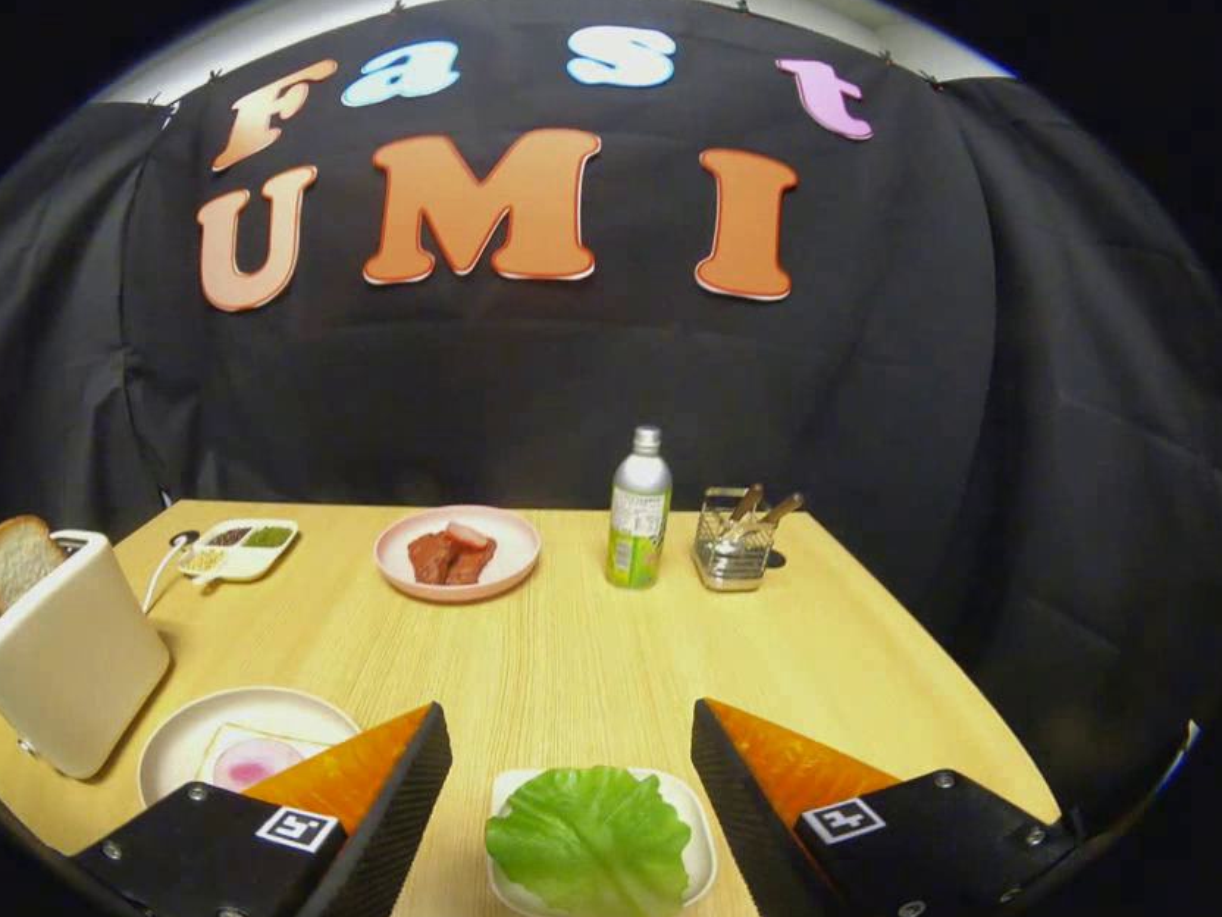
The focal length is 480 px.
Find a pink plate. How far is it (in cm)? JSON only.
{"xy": [520, 544], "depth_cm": 61.1}
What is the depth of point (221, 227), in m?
0.589
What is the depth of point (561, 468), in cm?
80.8
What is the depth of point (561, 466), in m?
0.806
